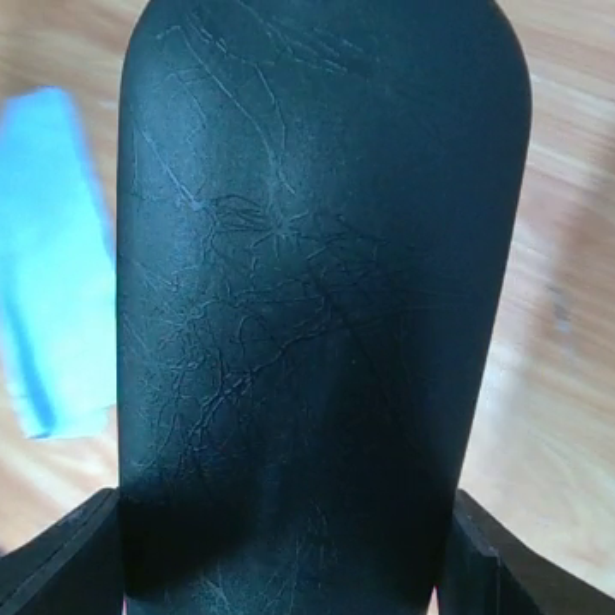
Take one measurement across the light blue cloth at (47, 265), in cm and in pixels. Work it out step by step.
Physical size ≈ 15.4 cm
Edge pixels: (7, 101), (90, 434)
Size in the image = √((90 − 7)² + (434 − 101)²) = 343 px
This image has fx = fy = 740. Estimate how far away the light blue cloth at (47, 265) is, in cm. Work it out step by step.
Depth = focal length × physical size / size in the image = 740 × 15.4 / 343 = 33.2 cm
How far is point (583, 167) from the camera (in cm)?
21.8
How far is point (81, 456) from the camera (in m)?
0.35
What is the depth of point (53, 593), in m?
0.10
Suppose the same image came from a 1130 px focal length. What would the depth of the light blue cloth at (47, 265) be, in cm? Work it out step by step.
Depth = focal length × physical size / size in the image = 1130 × 15.4 / 343 = 50.7 cm
